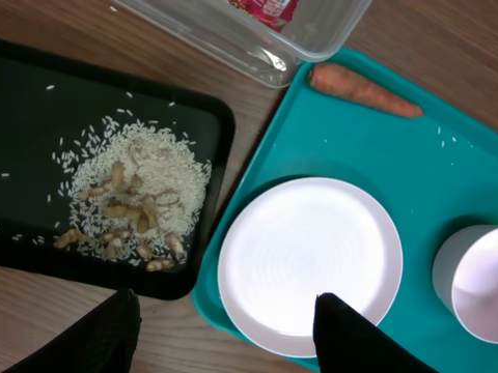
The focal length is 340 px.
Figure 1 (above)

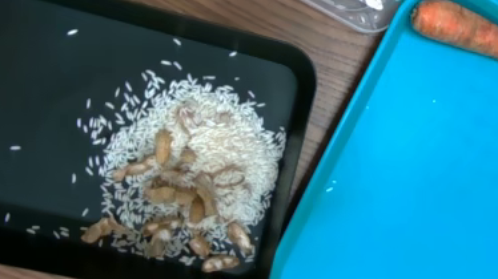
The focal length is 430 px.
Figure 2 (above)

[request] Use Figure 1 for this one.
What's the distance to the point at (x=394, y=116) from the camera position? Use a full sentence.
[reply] The estimated depth of the point at (x=394, y=116) from the camera is 34.8 cm.
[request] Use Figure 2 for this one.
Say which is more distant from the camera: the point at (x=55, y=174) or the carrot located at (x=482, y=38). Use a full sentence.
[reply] From the camera's viewpoint, the farther of the point at (x=55, y=174) and the carrot located at (x=482, y=38) is the point at (x=55, y=174).
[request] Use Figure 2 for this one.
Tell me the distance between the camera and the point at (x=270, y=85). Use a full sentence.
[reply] The camera is separated from the point at (x=270, y=85) by 32.3 cm.
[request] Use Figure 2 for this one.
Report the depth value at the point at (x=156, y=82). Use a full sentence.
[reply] The point at (x=156, y=82) is at a depth of 32.8 cm.
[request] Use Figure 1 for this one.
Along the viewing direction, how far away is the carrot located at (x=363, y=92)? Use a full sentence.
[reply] From the lens, the carrot located at (x=363, y=92) is about 31.7 cm away.
